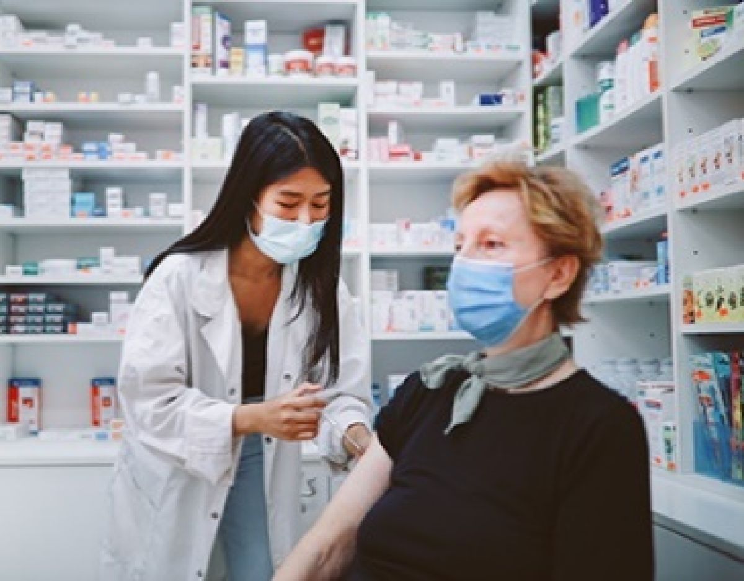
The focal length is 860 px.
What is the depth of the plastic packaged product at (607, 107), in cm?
319.5
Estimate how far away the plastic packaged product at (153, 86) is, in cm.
394.3
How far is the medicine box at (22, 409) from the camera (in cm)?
400.8
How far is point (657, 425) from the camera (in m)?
2.725
